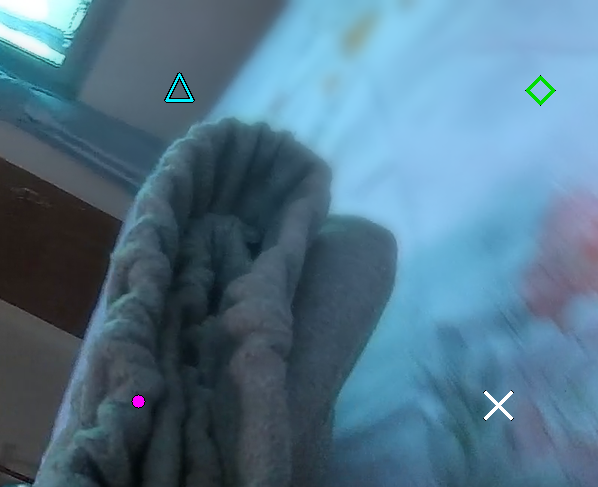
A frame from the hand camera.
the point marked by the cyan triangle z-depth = 180.2 cm
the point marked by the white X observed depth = 21.0 cm
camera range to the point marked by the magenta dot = 10.3 cm
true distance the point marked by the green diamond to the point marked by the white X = 17.5 cm
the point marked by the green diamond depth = 28.4 cm
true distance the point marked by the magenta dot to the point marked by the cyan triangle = 182.3 cm
